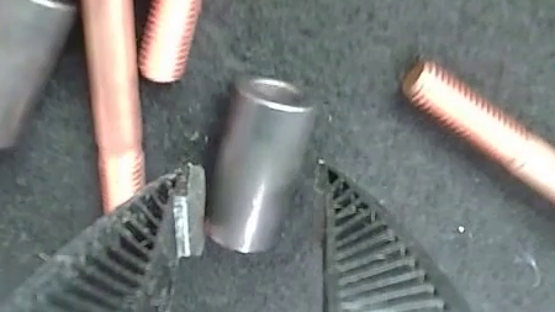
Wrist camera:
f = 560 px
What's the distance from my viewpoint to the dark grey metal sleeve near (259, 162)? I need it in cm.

around 12.3 cm

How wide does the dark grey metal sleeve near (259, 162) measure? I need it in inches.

around 0.7 in

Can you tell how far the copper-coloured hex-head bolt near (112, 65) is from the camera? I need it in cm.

around 11.8 cm

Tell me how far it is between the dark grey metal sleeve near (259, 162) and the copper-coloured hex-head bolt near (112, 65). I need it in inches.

around 1.5 in

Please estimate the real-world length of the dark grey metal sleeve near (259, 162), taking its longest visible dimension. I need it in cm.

around 4.0 cm

